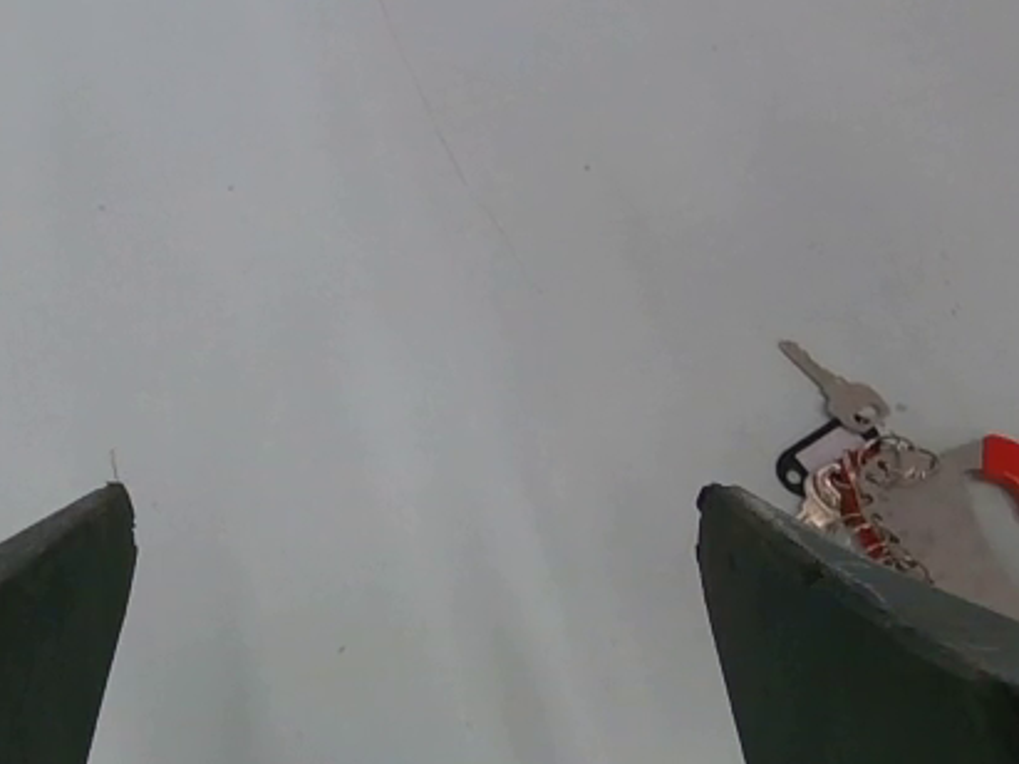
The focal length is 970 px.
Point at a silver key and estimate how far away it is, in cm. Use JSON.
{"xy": [856, 403], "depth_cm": 41.4}
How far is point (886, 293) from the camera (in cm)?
43.8
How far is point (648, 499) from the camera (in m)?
0.400
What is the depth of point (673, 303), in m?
0.441
